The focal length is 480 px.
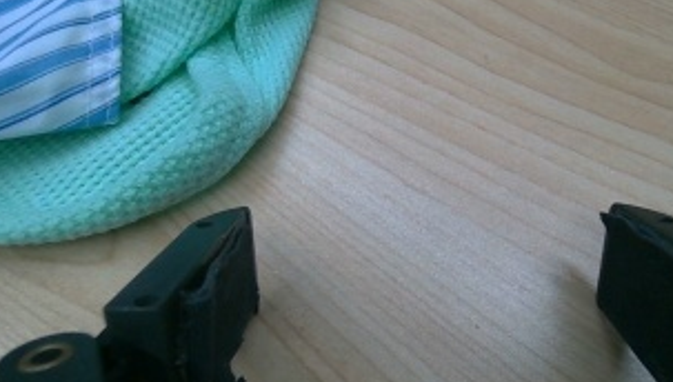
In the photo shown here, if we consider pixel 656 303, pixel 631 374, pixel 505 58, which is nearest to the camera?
pixel 656 303

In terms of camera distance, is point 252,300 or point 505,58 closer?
point 252,300

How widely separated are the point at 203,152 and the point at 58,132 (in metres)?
0.043

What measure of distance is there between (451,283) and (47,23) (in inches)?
4.48

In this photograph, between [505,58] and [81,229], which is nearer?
[81,229]

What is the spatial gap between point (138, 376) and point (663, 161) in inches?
4.82

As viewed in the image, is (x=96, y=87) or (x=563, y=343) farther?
(x=96, y=87)

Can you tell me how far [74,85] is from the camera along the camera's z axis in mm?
120

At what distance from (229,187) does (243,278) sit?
0.136ft

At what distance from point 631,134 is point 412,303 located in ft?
0.242

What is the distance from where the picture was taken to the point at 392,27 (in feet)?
0.477

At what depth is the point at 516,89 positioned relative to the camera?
129 mm

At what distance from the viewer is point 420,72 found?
135mm

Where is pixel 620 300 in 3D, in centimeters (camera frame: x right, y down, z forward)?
(4.9, 1.9, 7.8)

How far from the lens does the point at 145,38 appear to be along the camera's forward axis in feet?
0.431

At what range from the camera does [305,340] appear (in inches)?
3.99

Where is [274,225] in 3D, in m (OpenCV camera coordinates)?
(-0.014, 0.008, 0.115)

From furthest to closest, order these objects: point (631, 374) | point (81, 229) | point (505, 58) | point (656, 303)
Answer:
point (505, 58)
point (81, 229)
point (631, 374)
point (656, 303)

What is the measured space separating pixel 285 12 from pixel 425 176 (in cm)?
6.5

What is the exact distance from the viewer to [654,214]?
0.077 meters

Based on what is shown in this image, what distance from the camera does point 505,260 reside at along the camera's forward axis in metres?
0.105

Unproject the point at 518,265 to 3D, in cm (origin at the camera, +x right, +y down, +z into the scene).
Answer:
(4.1, 1.7, 10.4)

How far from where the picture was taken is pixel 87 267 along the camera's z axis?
0.377ft
